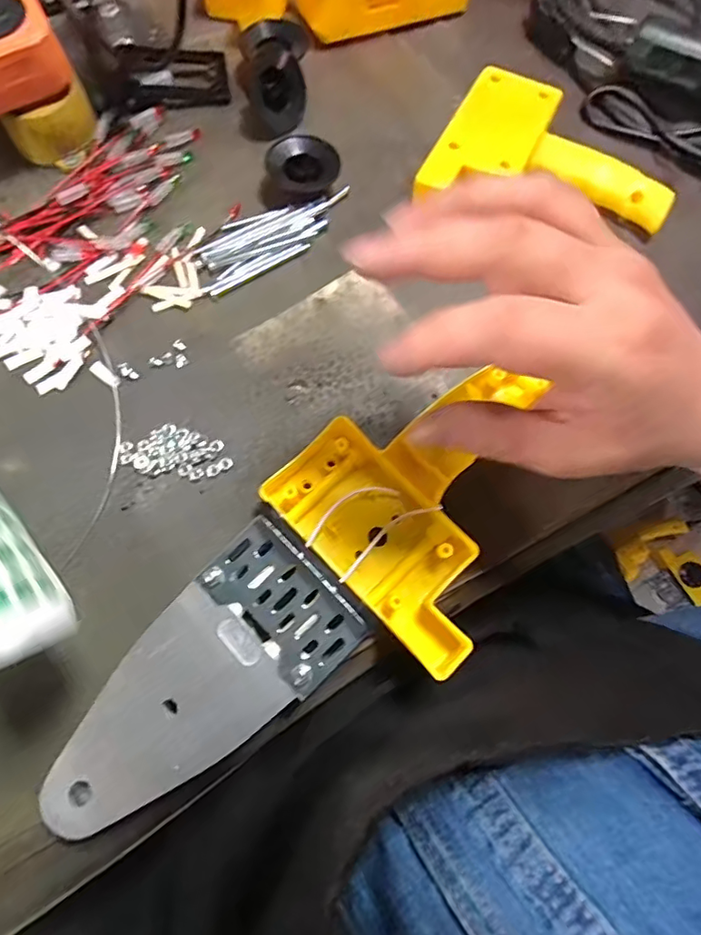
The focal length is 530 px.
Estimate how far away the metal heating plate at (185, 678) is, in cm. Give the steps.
Opposite edges: (51, 832), (322, 569)
Actual size ≈ 16.9 cm
Apparent size = √((322 − 51)² + (832 − 569)²) = 378 px
Depth = focal length × actual size ÷ apparent size = 530 × 16.9 ÷ 378 = 23.7 cm
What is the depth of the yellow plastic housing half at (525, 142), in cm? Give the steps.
Opposite edges: (425, 158), (674, 203)
Actual size ≈ 17.0 cm
Apparent size = √((674 − 425)² + (203 − 158)²) = 253 px
Depth = focal length × actual size ÷ apparent size = 530 × 17.0 ÷ 253 = 35.6 cm
